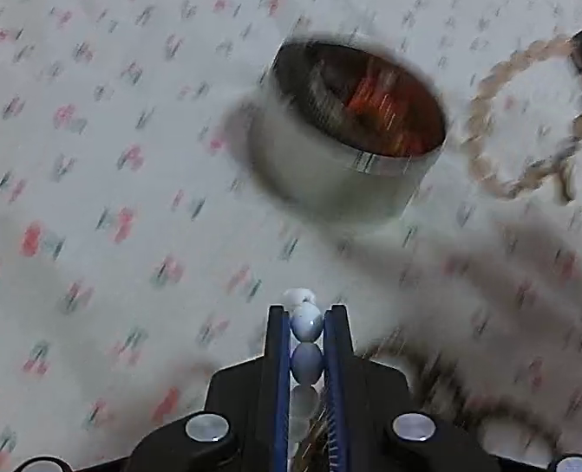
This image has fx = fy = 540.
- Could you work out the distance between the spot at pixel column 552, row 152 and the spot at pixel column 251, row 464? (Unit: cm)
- Around 33 centimeters.
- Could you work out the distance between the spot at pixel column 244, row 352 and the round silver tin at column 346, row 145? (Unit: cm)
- Around 10 centimeters.
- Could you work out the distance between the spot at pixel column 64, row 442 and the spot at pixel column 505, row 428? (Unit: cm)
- Around 20 centimeters.
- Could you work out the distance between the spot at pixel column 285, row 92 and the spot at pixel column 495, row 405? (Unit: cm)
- Around 18 centimeters.
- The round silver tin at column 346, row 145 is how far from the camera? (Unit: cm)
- It's about 24 centimeters away.
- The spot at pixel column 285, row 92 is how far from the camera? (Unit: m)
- The spot at pixel column 285, row 92 sits about 0.24 meters away.
